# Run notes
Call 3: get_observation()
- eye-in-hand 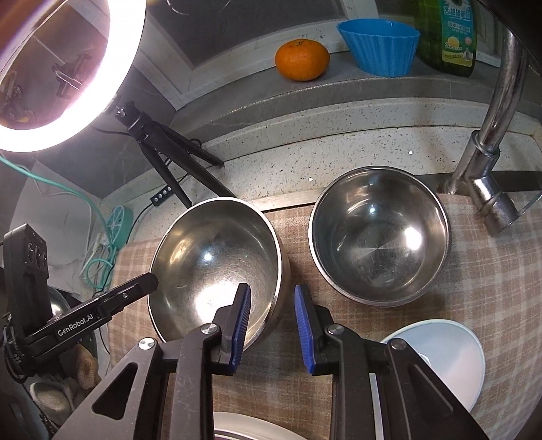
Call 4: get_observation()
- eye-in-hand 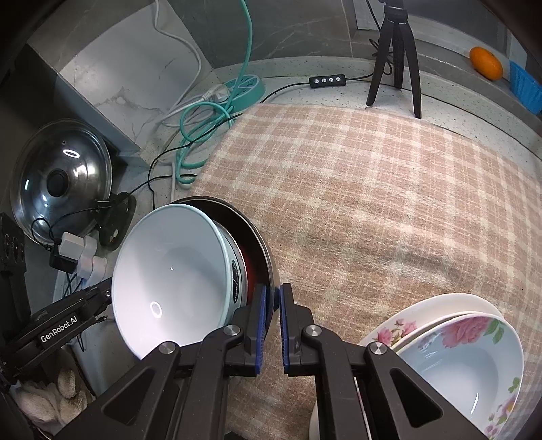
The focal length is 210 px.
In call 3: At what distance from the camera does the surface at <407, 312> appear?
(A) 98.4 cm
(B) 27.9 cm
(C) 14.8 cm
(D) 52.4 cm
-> (C)
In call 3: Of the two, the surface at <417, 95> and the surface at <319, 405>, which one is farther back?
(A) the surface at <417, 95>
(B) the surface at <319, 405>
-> (A)
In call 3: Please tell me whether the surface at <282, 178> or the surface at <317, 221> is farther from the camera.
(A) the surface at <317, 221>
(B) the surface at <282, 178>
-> (B)
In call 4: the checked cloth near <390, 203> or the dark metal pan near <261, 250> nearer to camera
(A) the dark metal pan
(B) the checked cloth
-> (A)
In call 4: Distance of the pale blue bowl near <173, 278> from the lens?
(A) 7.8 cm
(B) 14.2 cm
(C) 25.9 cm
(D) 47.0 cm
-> (B)
